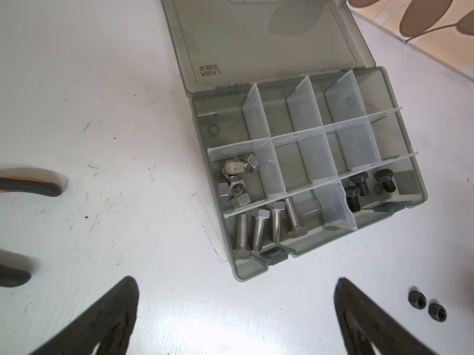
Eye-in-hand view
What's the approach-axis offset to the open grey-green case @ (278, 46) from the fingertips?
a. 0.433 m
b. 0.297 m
b.
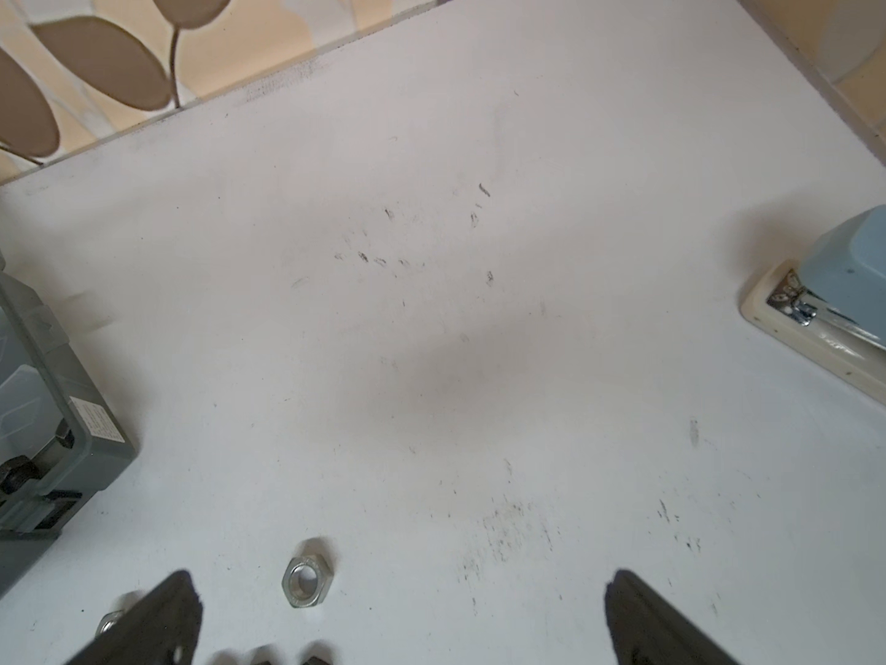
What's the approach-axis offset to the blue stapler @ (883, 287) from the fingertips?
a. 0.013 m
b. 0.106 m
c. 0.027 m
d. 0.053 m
b.
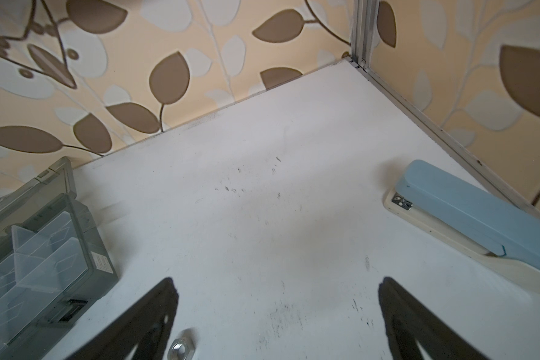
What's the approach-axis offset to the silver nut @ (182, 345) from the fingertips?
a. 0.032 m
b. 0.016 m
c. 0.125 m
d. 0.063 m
d.
